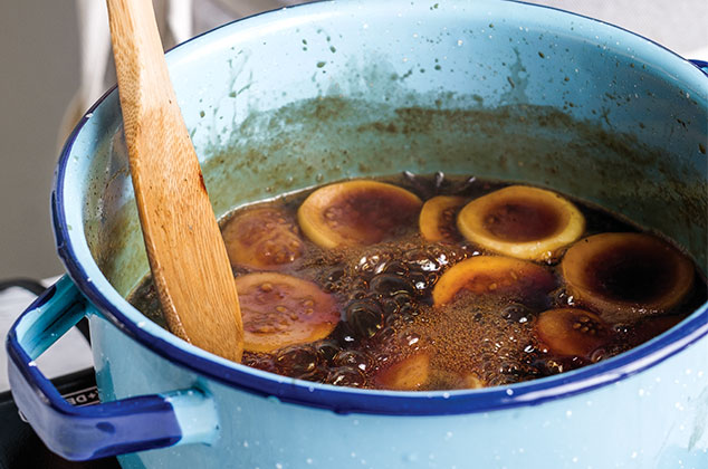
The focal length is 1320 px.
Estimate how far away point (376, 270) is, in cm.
57.3
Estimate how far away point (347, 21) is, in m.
0.58
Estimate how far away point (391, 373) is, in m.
0.50
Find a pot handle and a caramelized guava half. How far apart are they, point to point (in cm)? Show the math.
Pot handle: at (102, 417), depth ~ 39.8 cm
Caramelized guava half: at (627, 275), depth ~ 57.1 cm
Gap across the image ~ 19.7 cm
Depth gap = 57.1 - 39.8 = 17.3 cm
Total distance = sqrt(gap across the image**2 + depth gap**2) = sqrt(19.7**2 + 17.3**2) = 26.2 cm
